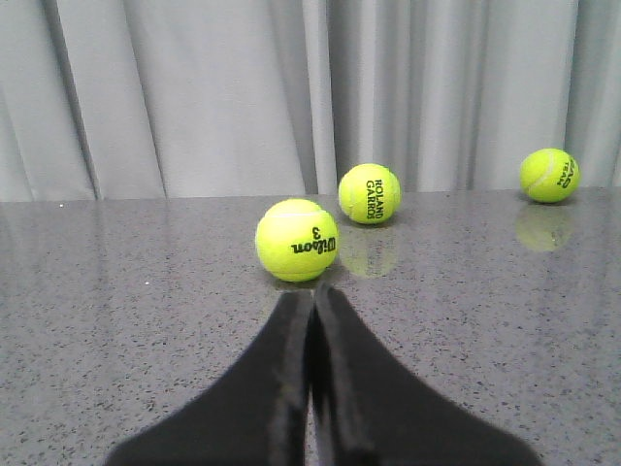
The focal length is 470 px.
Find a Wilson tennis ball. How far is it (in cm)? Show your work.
Position in the image: (296, 238)
Opposite edges: (255, 240), (338, 240)
Apparent size = 338 − 255 = 83 px
True size ≈ 6.6 cm
Depth = focal length × true size ÷ apparent size = 470 × 6.6 ÷ 83 = 37.4 cm
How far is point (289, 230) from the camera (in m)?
0.365
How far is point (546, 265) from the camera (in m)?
0.412
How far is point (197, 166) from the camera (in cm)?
66.3
